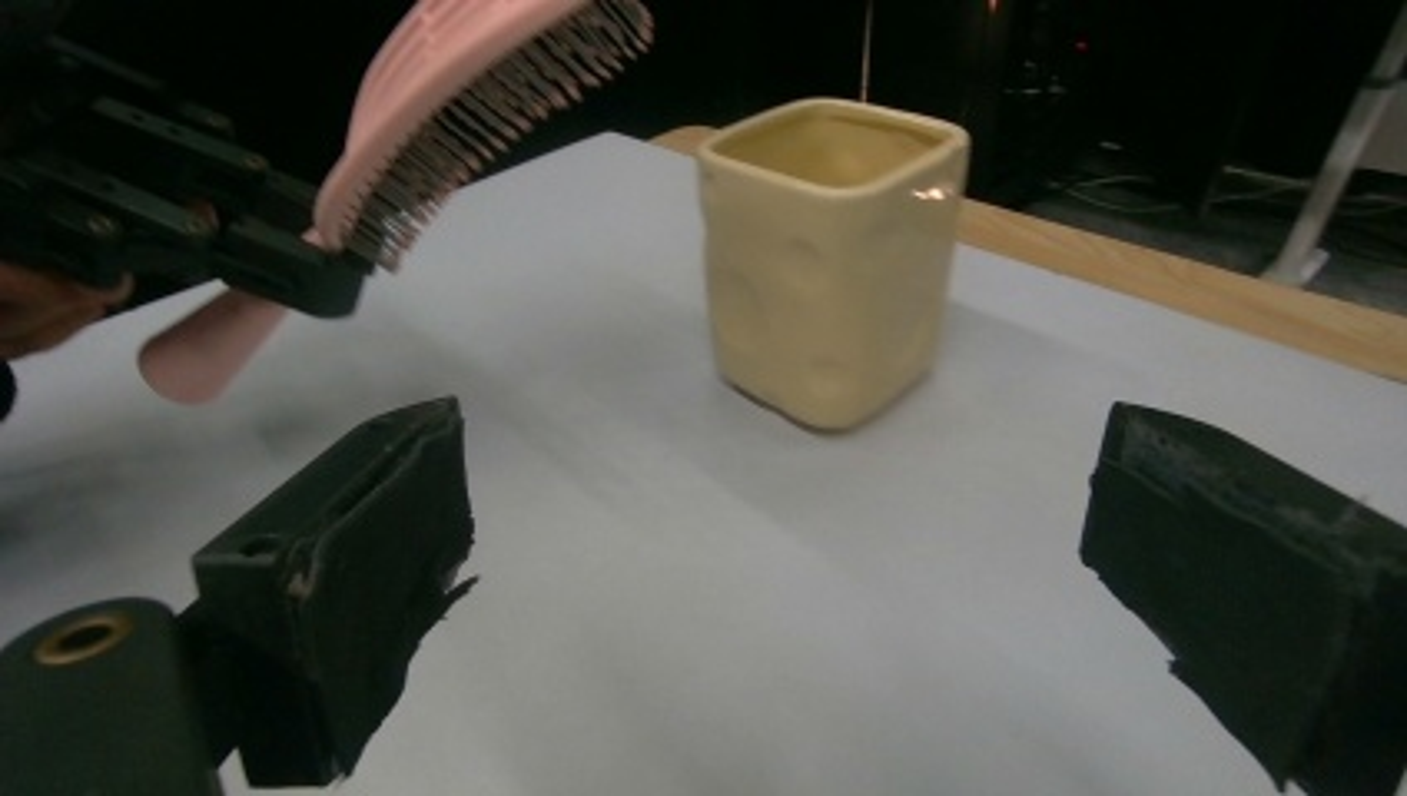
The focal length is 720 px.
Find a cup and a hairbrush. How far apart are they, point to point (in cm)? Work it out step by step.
Cup: at (847, 167), depth: about 31.6 cm
Hairbrush: at (486, 61), depth: about 19.2 cm
Gap across the image: about 12.2 cm
Depth gap = 31.6 - 19.2 = 12.4 cm
Distance = sqrt(gap across the image^2 + depth gap^2) = sqrt(12.2^2 + 12.4^2) = 17.4 cm
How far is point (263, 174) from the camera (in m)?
0.244
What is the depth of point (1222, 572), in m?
0.071
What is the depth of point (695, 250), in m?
0.448
